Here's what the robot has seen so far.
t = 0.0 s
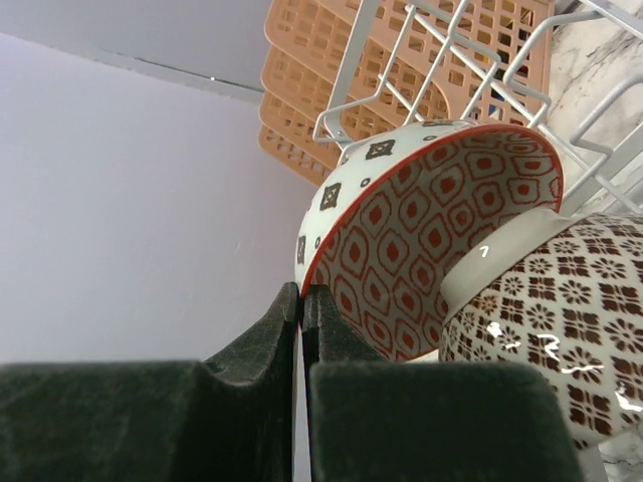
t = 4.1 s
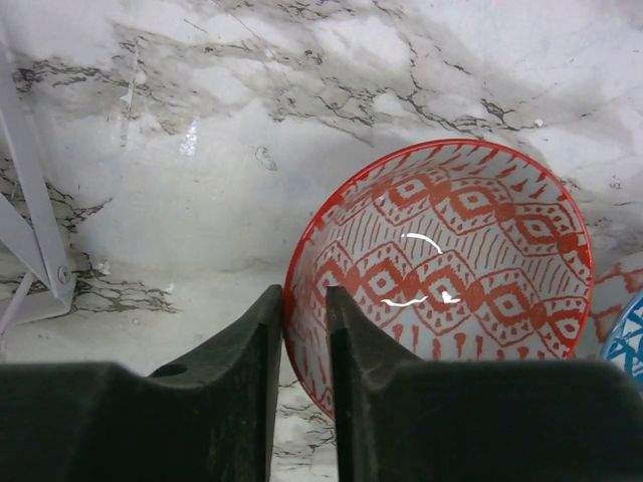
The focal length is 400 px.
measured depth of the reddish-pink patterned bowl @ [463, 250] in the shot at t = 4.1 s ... 179 mm
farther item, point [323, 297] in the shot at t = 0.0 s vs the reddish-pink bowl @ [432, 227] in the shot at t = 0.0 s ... the reddish-pink bowl @ [432, 227] in the shot at t = 0.0 s
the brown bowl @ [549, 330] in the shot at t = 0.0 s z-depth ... 103 mm
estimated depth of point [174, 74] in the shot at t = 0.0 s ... 636 mm
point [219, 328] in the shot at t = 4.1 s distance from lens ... 192 mm
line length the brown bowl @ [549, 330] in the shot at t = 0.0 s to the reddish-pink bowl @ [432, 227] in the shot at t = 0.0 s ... 87 mm
